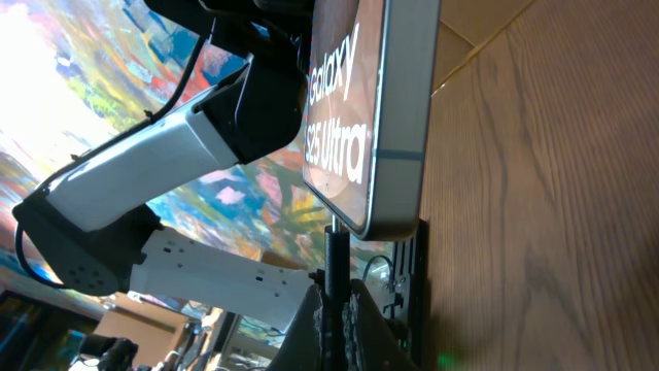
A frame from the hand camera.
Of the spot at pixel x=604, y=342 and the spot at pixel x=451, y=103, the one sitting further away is the spot at pixel x=451, y=103.
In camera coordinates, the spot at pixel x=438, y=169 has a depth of 601 millimetres.
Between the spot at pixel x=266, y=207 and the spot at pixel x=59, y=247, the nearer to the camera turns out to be the spot at pixel x=59, y=247.
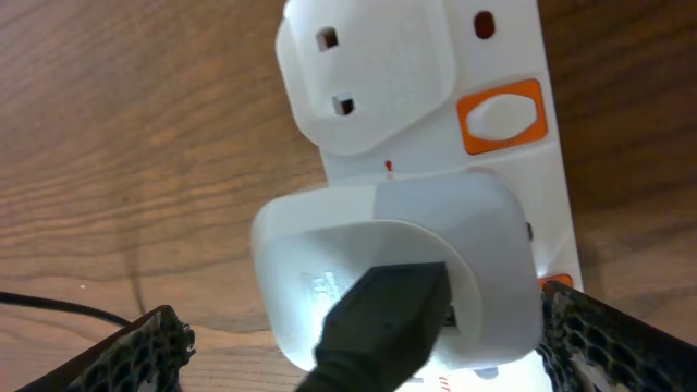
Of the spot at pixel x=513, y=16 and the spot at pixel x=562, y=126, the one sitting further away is the spot at pixel x=562, y=126.
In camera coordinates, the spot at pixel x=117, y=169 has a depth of 183 millimetres.
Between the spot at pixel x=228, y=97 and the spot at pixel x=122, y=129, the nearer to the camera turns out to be the spot at pixel x=228, y=97.
